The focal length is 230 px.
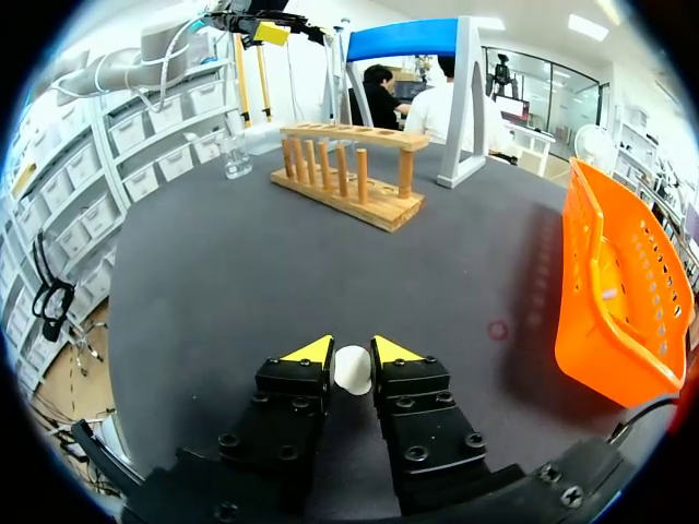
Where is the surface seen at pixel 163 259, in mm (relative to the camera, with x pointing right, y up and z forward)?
(-250, -6, 226)

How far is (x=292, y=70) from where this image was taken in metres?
1.94

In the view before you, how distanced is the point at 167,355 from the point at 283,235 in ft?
0.55

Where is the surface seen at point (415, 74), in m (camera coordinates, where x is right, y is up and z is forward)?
(1.220, 3.571, 3.417)

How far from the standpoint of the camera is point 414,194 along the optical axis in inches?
10.06

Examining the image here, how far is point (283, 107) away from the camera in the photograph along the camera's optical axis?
2.14 metres

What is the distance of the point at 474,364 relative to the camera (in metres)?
0.12

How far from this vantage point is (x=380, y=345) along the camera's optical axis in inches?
3.61

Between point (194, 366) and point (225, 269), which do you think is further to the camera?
point (225, 269)

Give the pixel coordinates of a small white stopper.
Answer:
[352,371]

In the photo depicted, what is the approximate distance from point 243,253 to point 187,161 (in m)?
1.71

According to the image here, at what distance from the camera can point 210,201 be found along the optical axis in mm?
335

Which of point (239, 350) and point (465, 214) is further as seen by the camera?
point (465, 214)

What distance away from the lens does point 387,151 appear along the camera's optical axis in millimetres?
433

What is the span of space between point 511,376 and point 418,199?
20.0 centimetres

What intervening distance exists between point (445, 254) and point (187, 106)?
198.7 cm

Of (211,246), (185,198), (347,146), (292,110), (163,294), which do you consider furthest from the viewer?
(292,110)

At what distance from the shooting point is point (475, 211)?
0.25m
